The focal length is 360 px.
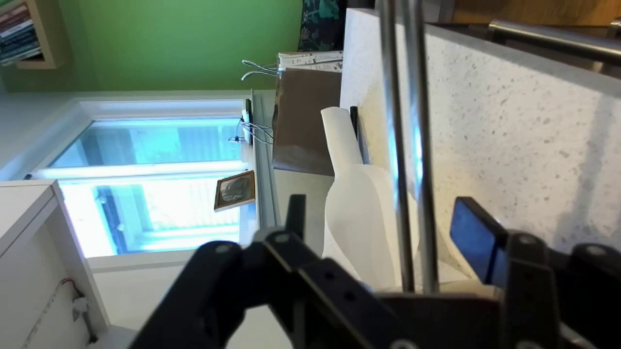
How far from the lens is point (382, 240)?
370mm

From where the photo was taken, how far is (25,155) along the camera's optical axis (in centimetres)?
141.7

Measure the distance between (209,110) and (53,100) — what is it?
83.3 centimetres

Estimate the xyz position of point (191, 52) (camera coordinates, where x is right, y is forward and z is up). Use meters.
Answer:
(-0.728, 2.127, 0.740)

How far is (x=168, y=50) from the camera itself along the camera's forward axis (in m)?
2.10

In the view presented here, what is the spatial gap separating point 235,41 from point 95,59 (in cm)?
79.2

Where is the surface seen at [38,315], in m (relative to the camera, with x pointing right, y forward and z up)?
(-0.446, 0.578, -0.228)

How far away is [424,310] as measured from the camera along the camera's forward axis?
91mm

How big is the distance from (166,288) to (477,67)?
0.85m

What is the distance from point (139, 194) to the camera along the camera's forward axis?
1.57 meters

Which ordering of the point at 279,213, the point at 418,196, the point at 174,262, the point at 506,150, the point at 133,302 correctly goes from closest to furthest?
1. the point at 418,196
2. the point at 506,150
3. the point at 133,302
4. the point at 174,262
5. the point at 279,213

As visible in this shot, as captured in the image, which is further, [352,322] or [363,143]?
[363,143]

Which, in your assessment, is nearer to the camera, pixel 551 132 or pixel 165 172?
pixel 551 132

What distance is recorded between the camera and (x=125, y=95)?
2.04 m

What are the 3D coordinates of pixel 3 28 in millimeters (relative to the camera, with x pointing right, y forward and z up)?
(-1488, 1713, 710)

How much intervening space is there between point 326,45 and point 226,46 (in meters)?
0.61

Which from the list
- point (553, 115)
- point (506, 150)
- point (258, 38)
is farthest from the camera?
point (258, 38)

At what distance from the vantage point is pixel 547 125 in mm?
196

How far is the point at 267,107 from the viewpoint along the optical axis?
197.4cm

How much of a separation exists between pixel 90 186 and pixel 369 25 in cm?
145.2

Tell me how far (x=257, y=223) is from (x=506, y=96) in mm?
941

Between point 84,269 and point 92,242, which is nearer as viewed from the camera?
point 84,269

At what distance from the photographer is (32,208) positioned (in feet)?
1.76
